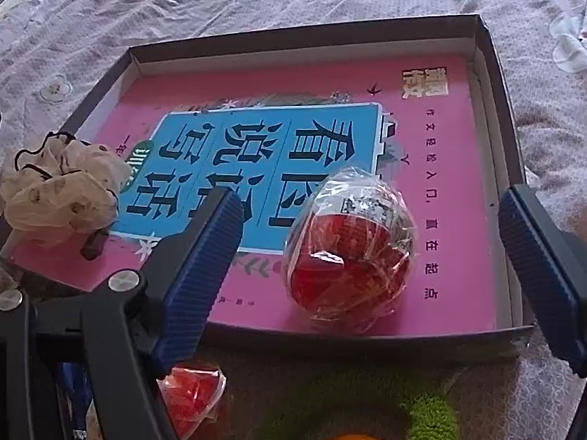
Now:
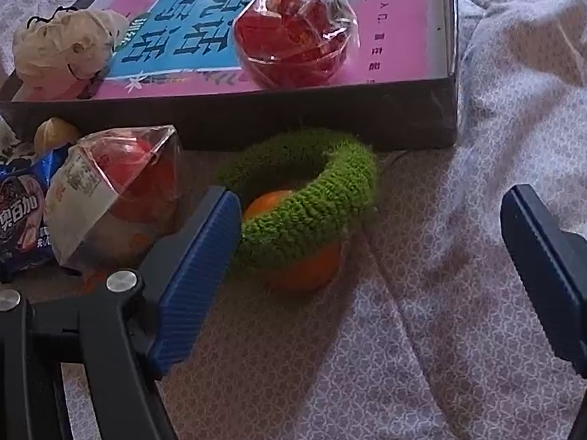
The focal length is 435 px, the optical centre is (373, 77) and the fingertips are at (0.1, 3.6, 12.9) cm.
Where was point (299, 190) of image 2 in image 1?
out of view
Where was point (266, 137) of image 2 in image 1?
[324, 366]
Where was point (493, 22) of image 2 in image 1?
[554, 204]
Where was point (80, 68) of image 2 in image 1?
[81, 224]
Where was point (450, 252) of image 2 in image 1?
out of view
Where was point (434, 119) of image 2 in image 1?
[506, 350]
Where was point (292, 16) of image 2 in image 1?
[357, 261]
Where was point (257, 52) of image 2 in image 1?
[316, 301]
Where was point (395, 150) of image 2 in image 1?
[459, 367]
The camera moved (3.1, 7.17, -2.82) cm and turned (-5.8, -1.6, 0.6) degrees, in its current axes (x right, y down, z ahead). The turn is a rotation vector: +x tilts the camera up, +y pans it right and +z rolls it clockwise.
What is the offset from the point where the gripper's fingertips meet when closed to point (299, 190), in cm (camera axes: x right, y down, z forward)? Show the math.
Same point in image 1: out of view, so can't triangulate
Estimated depth ≈ 13.3 cm
Right of the camera = (x - centre x) · depth / focal length = (299 - 373) · 13.3 / 435 = -2.3 cm
Down from the camera = (y - centre y) · depth / focal length = (190 - 77) · 13.3 / 435 = 3.5 cm
From the fingertips = (right, down, depth) - fingertips = (-2.3, 3.5, 13.3) - (0.1, 3.6, 12.9) = (-2.4, -0.1, 0.4) cm
If I closed now, would that point be between the fingertips? maybe
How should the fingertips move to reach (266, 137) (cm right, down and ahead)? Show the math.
Same point in image 1: (324, 366)
Lens distortion: too large to triangulate
Estimated depth ≈ 18.8 cm
Right of the camera ≈ -4.8 cm
Down from the camera ≈ 2.6 cm
From the fingertips = (right, down, depth) - fingertips = (-4.8, 2.6, 18.8) - (0.1, 3.6, 12.9) = (-4.9, -1.0, 5.9) cm
If I closed now, would that point be between the fingertips? no
